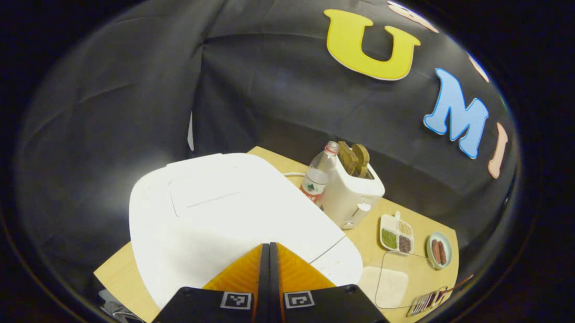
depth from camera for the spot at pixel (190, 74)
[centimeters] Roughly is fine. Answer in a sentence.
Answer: The estimated depth of the spot at pixel (190, 74) from the camera is 55 cm.
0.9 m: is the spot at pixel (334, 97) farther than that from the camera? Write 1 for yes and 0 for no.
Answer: 0
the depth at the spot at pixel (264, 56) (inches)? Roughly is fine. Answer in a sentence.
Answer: The spot at pixel (264, 56) has a depth from the camera of 21 in.
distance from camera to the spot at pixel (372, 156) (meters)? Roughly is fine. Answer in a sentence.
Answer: Looking through the camera, the spot at pixel (372, 156) is about 0.61 m away.
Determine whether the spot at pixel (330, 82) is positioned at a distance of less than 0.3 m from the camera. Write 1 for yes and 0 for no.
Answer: 0
